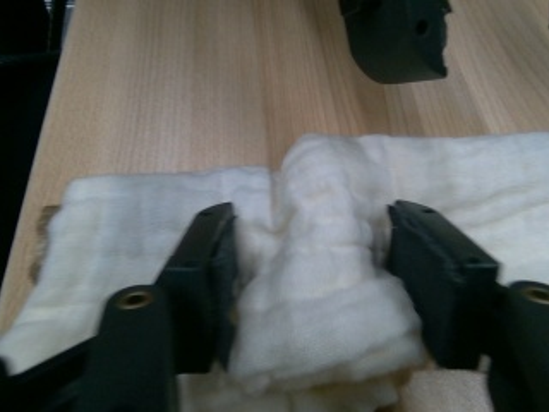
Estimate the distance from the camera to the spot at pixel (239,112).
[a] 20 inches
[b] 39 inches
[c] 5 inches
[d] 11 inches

[c]

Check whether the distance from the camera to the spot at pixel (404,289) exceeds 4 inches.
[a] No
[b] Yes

[a]

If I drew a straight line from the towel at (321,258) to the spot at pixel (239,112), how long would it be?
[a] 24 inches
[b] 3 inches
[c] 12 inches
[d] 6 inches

[b]

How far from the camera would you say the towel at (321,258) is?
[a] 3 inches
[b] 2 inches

[a]

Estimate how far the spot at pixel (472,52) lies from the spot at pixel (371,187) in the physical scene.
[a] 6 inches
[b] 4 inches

[b]

